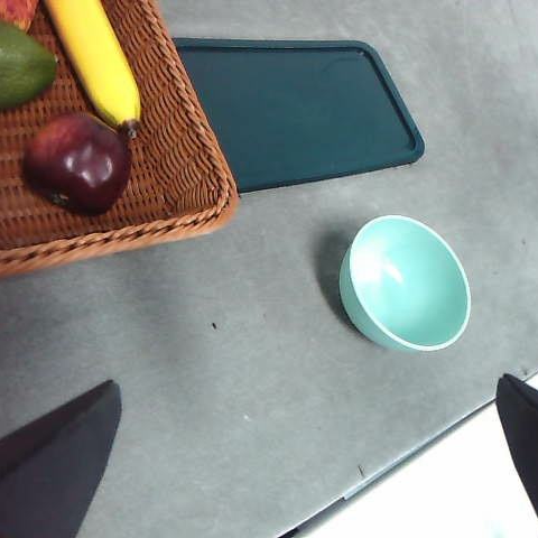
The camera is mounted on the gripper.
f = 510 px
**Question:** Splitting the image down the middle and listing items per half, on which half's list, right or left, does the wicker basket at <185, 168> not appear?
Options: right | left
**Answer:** right

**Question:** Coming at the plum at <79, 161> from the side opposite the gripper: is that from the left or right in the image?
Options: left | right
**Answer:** left

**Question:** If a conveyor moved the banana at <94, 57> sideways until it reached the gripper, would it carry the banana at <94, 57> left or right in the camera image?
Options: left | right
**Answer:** right

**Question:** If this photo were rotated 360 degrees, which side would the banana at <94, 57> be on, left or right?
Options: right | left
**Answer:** left

